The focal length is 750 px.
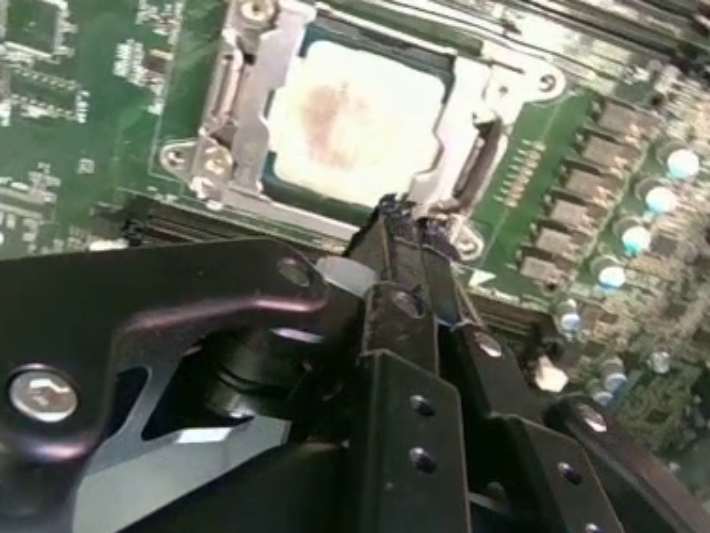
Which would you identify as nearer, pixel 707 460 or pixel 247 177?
pixel 247 177

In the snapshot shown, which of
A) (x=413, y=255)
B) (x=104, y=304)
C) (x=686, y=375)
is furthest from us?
(x=686, y=375)

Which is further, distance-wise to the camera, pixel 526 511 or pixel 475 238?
pixel 475 238

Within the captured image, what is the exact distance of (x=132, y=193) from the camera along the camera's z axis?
0.754ft

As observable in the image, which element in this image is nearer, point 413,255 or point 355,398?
point 355,398

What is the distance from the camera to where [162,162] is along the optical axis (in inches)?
8.80

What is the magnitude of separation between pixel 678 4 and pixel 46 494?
0.631 feet

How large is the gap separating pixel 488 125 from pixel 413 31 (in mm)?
35

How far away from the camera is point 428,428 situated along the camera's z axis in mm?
87

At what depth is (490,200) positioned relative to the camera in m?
0.23

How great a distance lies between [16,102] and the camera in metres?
0.21

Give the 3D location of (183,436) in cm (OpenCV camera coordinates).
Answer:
(-2.4, 2.4, 10.5)

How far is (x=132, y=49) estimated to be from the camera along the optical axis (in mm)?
207

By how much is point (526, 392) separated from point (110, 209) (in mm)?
161

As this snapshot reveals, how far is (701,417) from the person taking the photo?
0.870 feet

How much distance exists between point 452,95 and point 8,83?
0.412 ft

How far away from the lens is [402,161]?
215 millimetres

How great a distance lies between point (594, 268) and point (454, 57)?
0.274 ft

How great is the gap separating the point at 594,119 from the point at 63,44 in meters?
0.15

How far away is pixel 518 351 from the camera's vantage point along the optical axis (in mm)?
253

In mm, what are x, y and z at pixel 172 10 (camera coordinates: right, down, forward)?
(-49, -69, 201)

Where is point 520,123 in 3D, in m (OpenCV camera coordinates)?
(0.047, -0.041, 0.216)

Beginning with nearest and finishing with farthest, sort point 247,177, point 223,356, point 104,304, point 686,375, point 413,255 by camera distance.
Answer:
point 104,304, point 223,356, point 413,255, point 247,177, point 686,375
